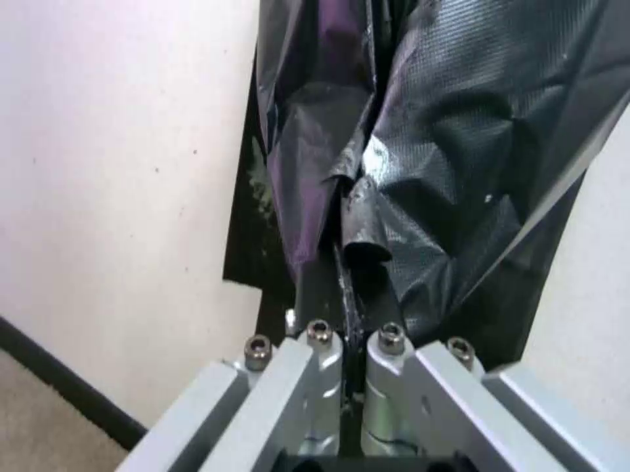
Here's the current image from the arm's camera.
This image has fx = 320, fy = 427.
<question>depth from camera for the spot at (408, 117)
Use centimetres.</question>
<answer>Around 13.8 centimetres.</answer>
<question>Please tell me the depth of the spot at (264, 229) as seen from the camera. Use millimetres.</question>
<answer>Around 325 millimetres.</answer>
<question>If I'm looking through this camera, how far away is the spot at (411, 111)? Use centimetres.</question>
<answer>Around 13.8 centimetres.</answer>
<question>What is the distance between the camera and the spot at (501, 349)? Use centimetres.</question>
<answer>Around 25.2 centimetres.</answer>
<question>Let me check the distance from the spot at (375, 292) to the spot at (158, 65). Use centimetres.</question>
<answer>Around 43.6 centimetres.</answer>
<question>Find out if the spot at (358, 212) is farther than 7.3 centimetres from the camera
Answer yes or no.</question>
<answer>Yes.</answer>
